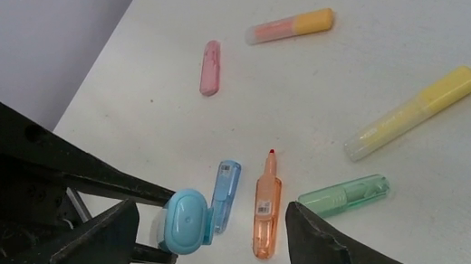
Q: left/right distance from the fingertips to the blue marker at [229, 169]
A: 0.8 centimetres right
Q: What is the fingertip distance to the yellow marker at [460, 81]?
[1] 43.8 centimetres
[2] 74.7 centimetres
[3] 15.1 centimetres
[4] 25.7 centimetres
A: [4] 25.7 centimetres
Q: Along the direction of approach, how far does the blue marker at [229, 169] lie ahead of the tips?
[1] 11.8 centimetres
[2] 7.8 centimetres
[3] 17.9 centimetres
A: [3] 17.9 centimetres
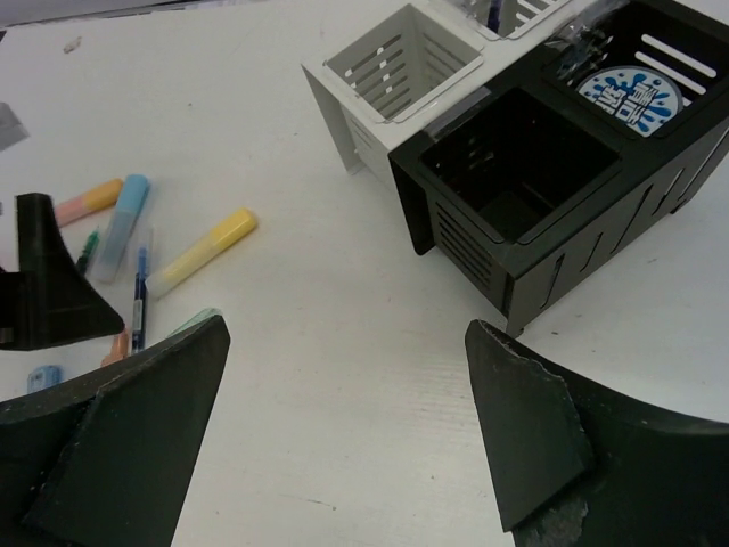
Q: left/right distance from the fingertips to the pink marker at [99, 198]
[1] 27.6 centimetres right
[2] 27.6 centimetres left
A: [2] 27.6 centimetres left
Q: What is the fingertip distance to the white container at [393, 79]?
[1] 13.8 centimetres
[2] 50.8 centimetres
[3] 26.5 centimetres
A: [3] 26.5 centimetres
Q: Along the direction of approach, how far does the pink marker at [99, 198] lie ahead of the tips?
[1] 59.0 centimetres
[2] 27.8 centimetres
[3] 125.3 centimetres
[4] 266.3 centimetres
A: [2] 27.8 centimetres
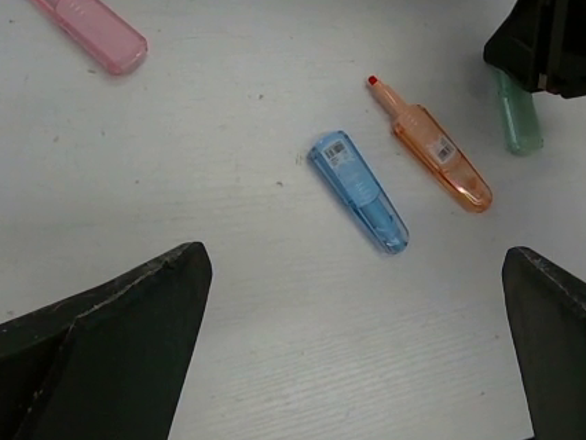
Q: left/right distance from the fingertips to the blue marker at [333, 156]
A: 2.0 centimetres left
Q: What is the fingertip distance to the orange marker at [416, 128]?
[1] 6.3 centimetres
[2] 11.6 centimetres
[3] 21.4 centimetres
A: [3] 21.4 centimetres
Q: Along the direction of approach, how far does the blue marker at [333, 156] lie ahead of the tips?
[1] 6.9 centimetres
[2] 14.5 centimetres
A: [2] 14.5 centimetres
